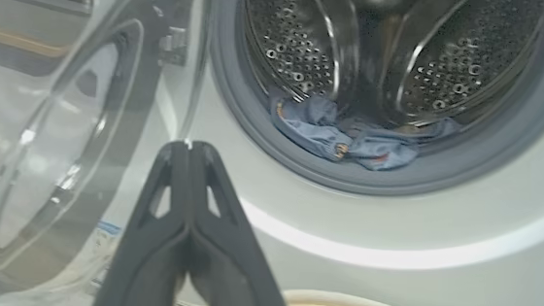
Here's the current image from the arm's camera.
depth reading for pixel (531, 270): 0.502 m
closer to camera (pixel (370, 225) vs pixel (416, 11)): pixel (370, 225)
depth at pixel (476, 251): 0.518 m
